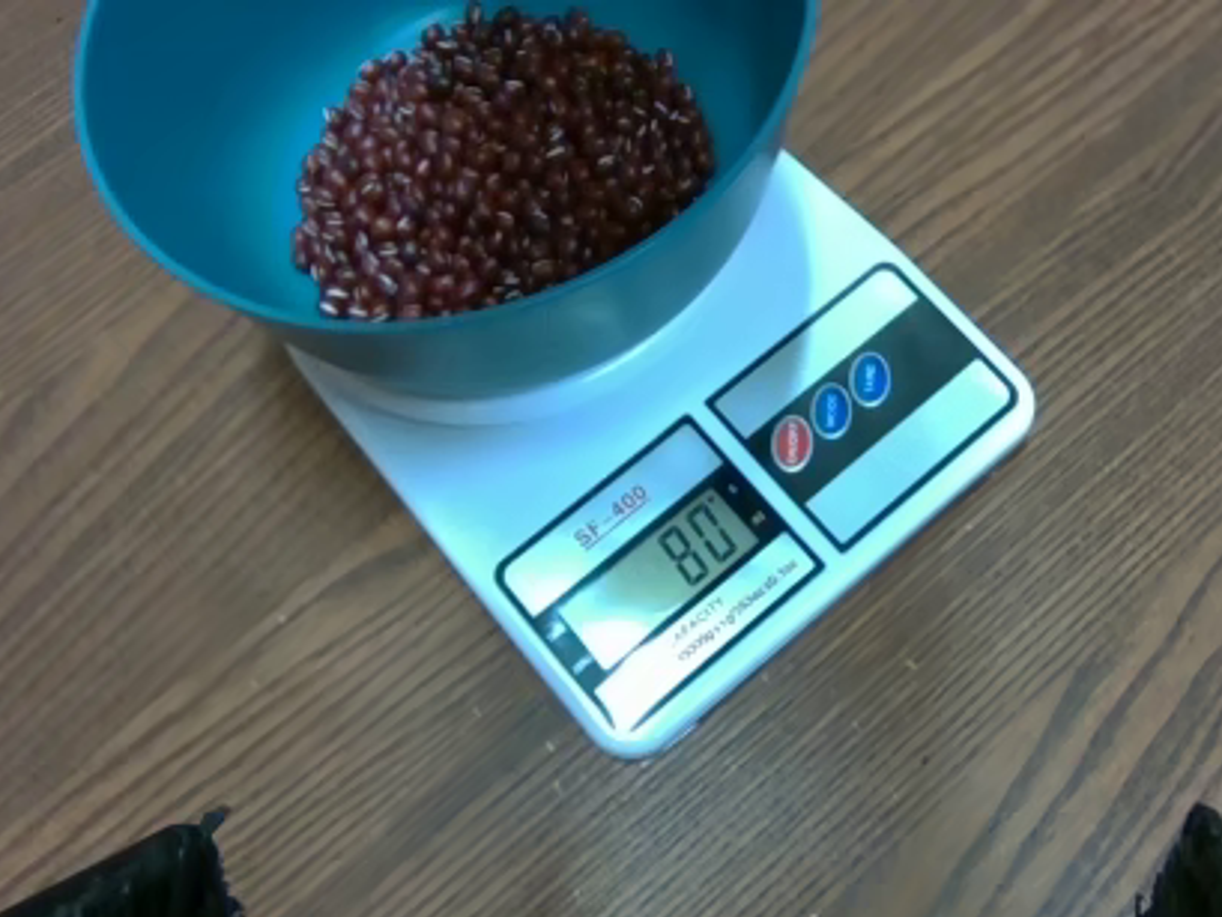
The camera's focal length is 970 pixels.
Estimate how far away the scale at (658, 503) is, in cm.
27.1
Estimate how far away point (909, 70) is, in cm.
32.4
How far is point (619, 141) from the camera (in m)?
0.260
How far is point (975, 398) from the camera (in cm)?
26.4
